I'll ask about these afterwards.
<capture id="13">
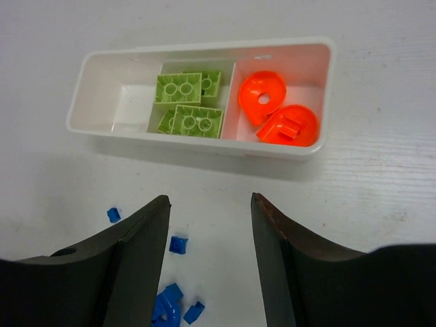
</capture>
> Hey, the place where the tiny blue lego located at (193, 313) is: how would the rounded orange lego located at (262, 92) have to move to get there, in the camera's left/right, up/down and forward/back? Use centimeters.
6.8 cm to the left; 21.4 cm down; 1.8 cm back
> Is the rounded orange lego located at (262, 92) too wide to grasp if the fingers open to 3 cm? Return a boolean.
true
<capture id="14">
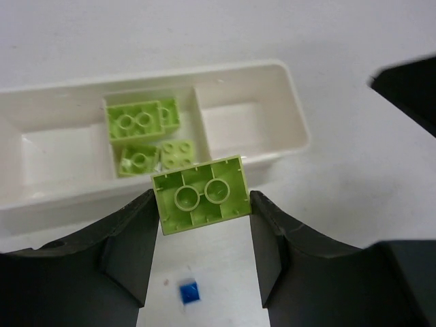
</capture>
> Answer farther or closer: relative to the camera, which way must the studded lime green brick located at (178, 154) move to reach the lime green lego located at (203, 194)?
closer
